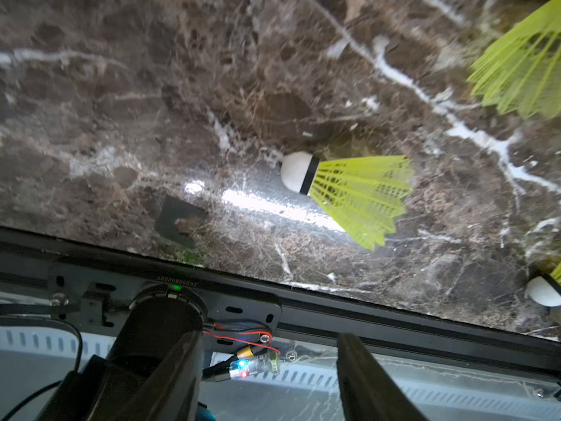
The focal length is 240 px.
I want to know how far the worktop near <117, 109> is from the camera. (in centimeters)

15.3 centimeters, roughly.

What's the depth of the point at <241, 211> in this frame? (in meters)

Around 0.191 meters.

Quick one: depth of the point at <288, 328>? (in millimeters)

248 millimeters from the camera.

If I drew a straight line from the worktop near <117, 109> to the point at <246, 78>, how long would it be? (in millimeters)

89 millimeters or so.

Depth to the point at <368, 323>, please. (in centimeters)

Somewhere near 25.4 centimeters.

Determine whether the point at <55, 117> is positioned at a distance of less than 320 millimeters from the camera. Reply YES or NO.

YES

